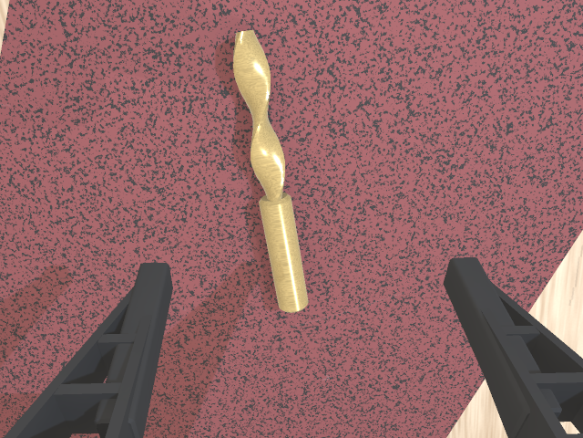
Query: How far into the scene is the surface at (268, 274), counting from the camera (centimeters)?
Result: 18.0
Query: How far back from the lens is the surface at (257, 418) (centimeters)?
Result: 20.4
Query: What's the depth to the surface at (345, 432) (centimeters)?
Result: 20.9
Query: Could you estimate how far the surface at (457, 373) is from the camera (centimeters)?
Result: 20.0
